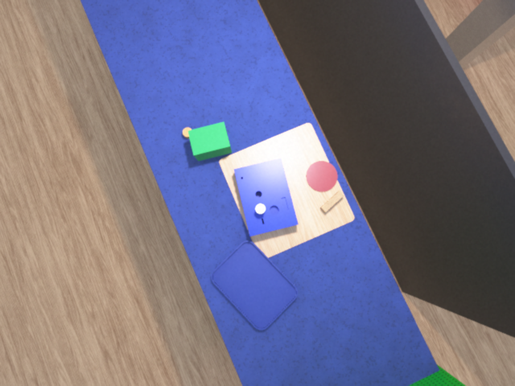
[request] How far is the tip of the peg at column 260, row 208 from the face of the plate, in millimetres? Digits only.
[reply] 28
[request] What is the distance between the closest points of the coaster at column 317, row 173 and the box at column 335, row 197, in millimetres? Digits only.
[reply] 20
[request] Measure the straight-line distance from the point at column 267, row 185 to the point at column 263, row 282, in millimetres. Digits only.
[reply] 295
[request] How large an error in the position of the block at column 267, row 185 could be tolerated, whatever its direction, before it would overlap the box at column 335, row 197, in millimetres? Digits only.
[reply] 83
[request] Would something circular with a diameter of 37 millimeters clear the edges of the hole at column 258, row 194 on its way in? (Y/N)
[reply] N
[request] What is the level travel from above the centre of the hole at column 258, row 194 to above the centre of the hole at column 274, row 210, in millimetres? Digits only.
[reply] 67
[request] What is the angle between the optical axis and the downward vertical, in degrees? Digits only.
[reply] 7
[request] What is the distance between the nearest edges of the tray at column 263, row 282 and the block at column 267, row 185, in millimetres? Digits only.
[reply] 13
